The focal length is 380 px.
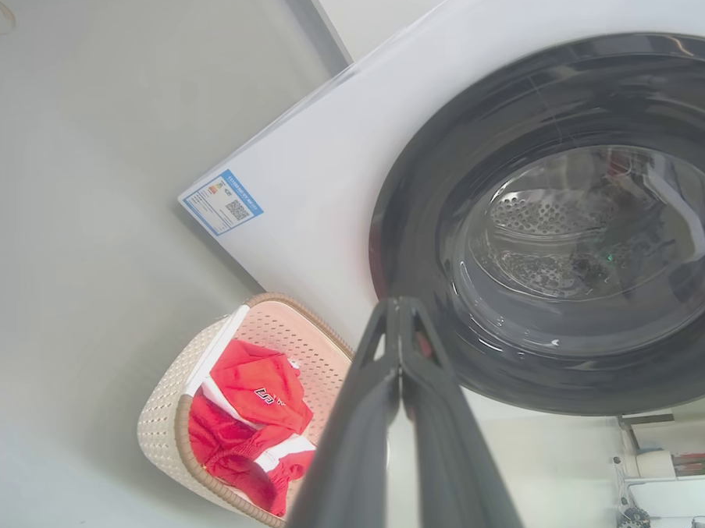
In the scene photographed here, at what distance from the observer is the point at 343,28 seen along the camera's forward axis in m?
0.934

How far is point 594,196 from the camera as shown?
1.274 feet

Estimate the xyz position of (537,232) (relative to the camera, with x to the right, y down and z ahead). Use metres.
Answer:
(0.226, -0.039, 0.443)

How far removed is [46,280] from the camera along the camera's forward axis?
45.0cm

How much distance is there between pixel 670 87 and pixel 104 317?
24.05 inches

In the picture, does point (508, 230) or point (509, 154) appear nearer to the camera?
point (509, 154)

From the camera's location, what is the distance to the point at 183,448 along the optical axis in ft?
1.174

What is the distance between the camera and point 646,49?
0.261 m

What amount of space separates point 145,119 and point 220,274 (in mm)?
250

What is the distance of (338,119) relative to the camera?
409 mm

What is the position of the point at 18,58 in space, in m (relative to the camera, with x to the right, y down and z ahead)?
(-0.397, -0.245, 0.497)

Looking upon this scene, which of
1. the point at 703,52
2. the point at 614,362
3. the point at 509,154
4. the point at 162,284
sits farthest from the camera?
the point at 162,284

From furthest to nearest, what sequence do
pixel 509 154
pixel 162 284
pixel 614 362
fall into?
pixel 162 284 → pixel 614 362 → pixel 509 154

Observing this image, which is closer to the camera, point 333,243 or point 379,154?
point 379,154

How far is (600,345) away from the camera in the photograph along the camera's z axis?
17.35 inches

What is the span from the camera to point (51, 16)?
21.35 inches

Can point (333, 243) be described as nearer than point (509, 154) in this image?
No

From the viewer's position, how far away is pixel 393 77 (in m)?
0.363

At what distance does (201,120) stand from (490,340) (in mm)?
585

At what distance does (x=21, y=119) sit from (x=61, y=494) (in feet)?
1.361

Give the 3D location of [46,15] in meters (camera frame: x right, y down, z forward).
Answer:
(-0.394, -0.322, 0.537)

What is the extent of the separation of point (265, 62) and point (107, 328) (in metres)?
0.648

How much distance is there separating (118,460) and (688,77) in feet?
2.147
